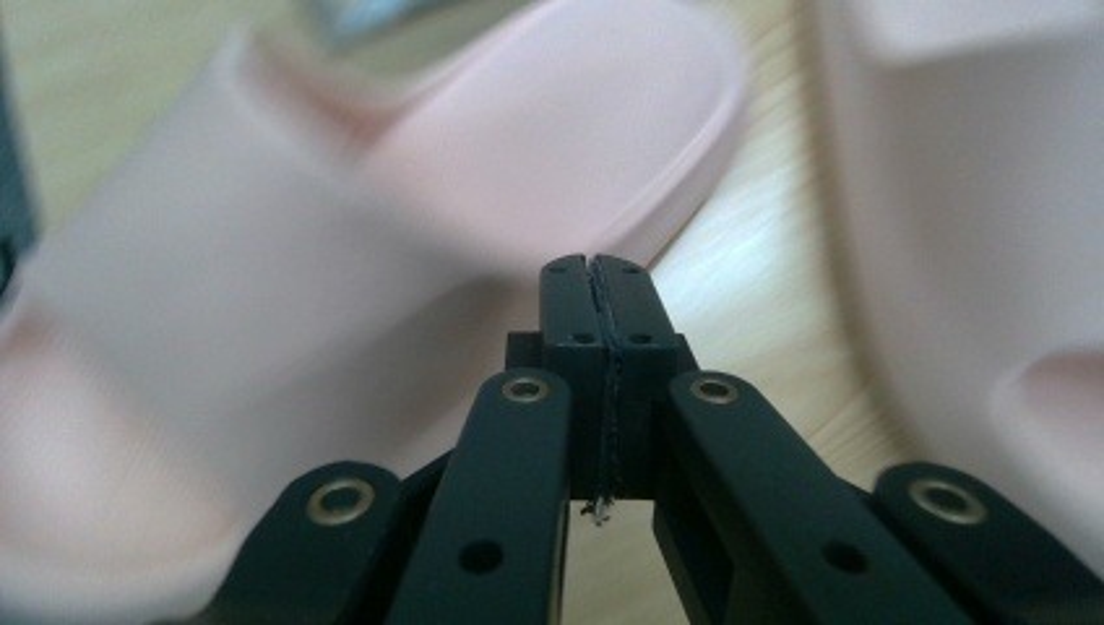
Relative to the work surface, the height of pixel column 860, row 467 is 0.000 metres.
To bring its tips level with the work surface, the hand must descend 0.075 metres.
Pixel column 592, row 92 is 0.021 metres above the work surface.
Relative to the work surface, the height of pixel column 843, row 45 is 0.000 metres.
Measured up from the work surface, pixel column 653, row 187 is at 0.016 metres.
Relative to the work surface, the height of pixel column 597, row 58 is 0.023 metres.
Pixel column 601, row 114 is 0.020 metres above the work surface.
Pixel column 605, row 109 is 0.020 metres above the work surface.
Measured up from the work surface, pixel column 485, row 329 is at 0.020 metres.
